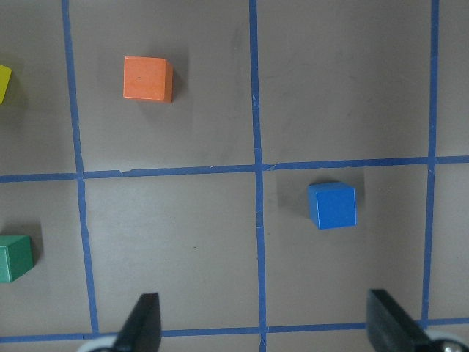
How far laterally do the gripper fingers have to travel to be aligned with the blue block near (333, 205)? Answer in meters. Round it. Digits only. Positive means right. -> 0.11
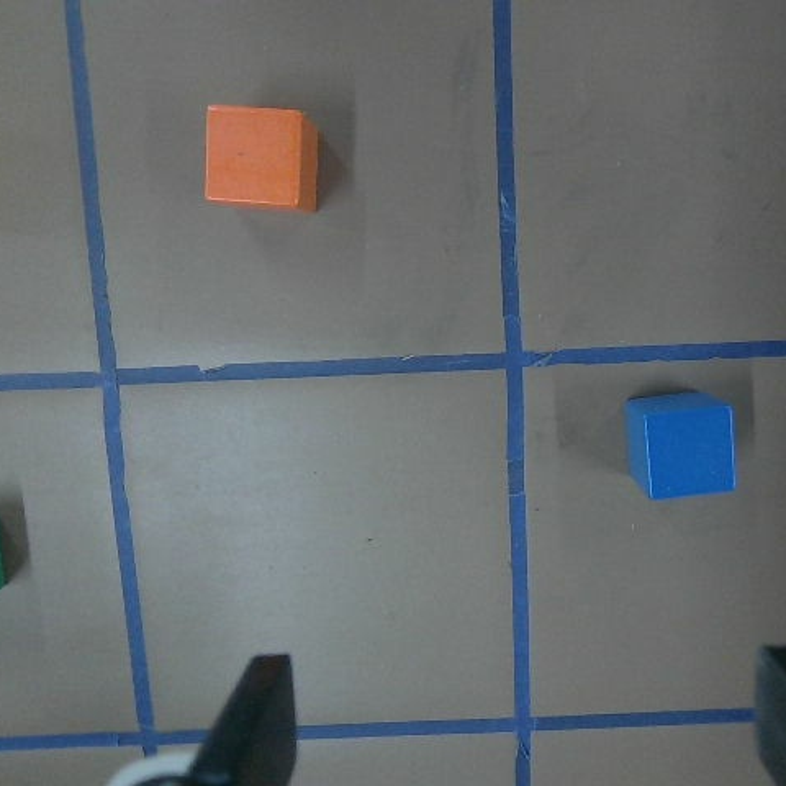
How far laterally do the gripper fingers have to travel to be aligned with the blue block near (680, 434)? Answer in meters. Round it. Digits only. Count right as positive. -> 0.11
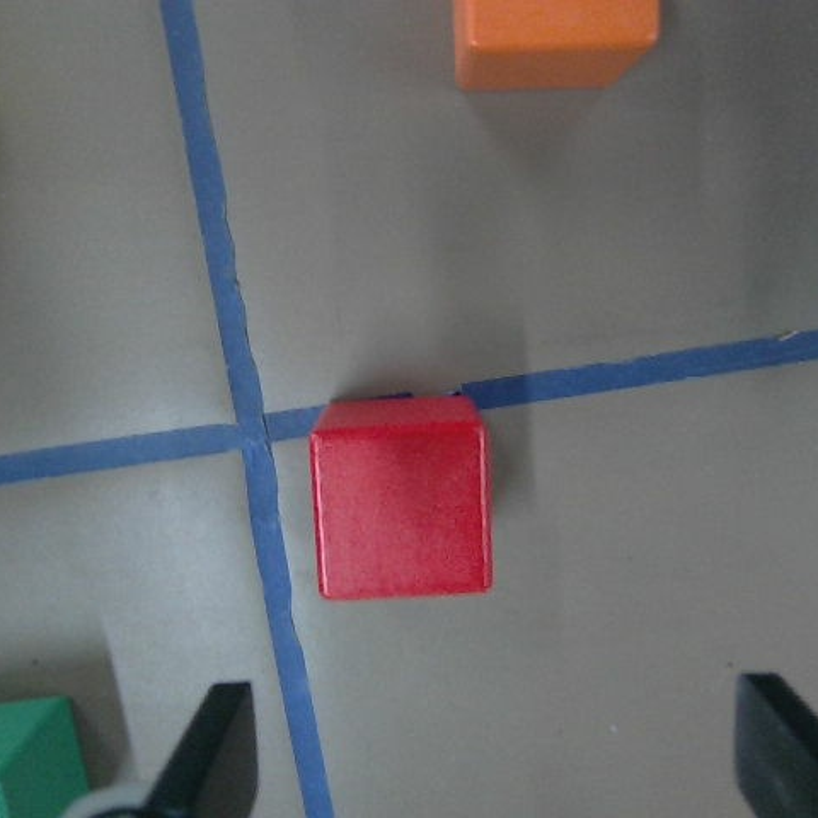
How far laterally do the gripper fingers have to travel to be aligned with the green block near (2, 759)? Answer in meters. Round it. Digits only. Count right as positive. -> -0.14
